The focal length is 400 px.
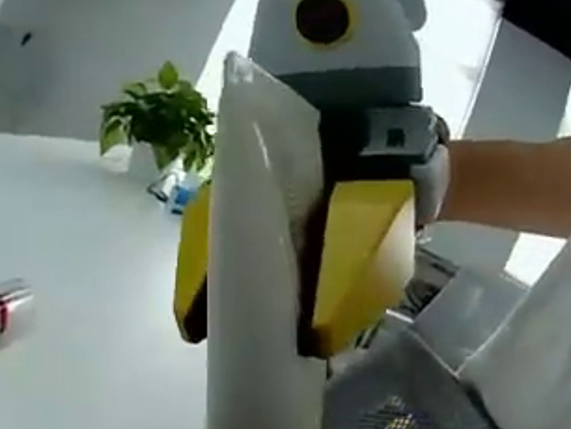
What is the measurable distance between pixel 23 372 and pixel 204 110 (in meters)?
1.021

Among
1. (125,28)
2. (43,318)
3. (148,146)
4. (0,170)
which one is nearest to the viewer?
(43,318)

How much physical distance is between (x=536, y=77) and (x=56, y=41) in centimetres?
356.5

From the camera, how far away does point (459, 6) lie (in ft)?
7.520

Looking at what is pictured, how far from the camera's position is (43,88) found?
2628 mm

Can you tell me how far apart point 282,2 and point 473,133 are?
2500mm

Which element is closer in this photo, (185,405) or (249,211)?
(249,211)

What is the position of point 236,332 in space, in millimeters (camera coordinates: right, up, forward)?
(-10, -24, 78)

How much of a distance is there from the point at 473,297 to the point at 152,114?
142.6 cm

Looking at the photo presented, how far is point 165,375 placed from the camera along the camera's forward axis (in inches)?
13.31

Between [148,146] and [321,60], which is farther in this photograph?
[148,146]

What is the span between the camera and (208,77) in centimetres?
251.7

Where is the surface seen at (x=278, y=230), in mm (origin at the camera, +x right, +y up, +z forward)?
(-1, -4, 91)

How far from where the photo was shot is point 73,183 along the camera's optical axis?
83.9 centimetres

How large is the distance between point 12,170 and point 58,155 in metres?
0.353

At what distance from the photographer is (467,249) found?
7.696 ft

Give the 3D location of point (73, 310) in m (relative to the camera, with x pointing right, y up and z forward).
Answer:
(-0.227, -0.099, 0.371)

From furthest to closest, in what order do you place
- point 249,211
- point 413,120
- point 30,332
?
point 30,332, point 413,120, point 249,211

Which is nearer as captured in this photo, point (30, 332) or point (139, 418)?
point (139, 418)

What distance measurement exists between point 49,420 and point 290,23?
294 mm

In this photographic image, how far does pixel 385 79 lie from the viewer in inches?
6.28

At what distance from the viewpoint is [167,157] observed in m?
1.090

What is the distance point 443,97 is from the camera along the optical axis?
2.376m
